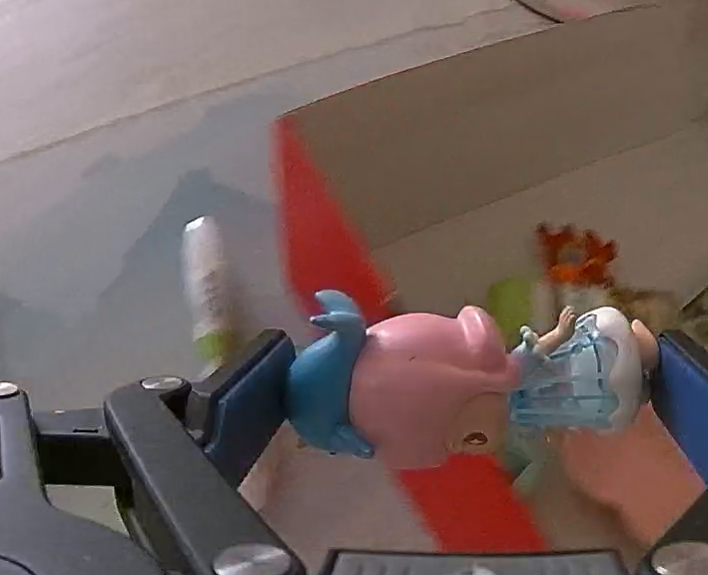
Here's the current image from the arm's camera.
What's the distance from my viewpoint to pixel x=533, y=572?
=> 64 millimetres.
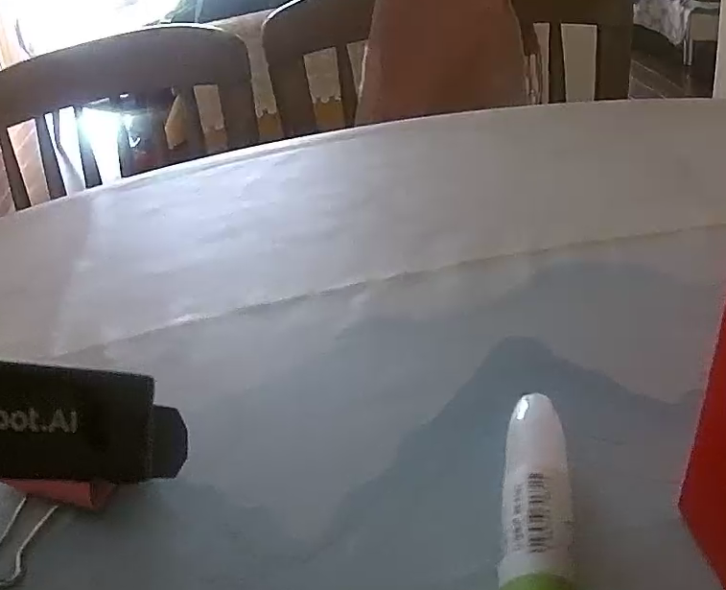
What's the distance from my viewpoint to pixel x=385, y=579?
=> 166 millimetres.
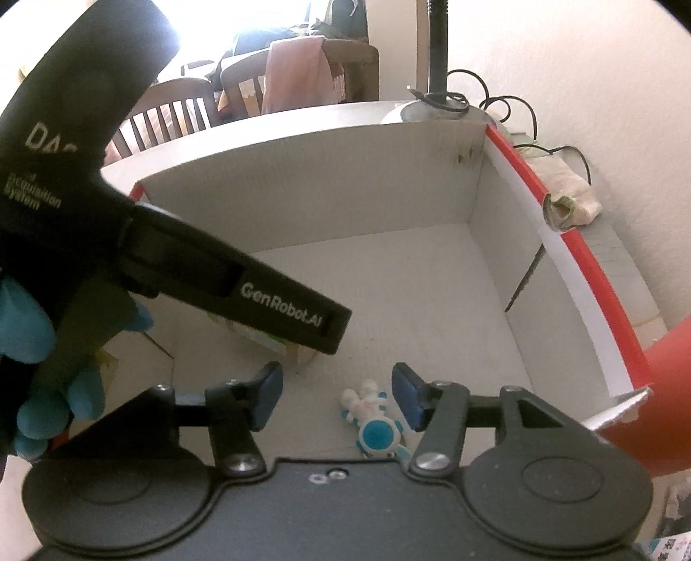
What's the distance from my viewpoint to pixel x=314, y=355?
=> 221 millimetres.
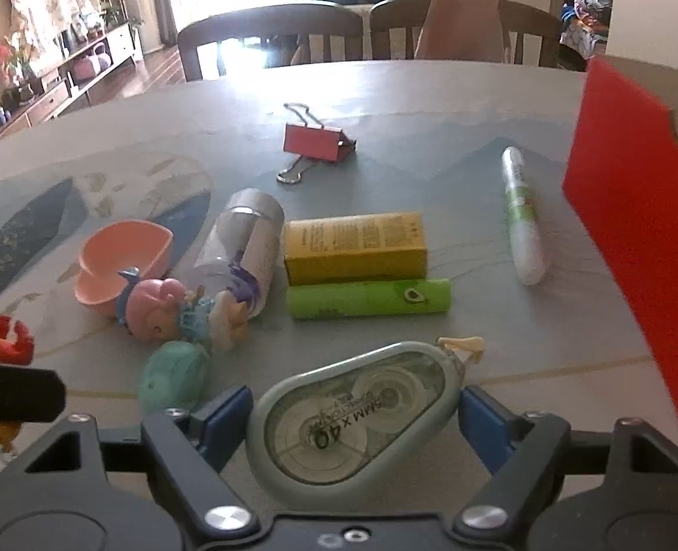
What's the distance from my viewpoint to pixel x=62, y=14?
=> 2571 millimetres.
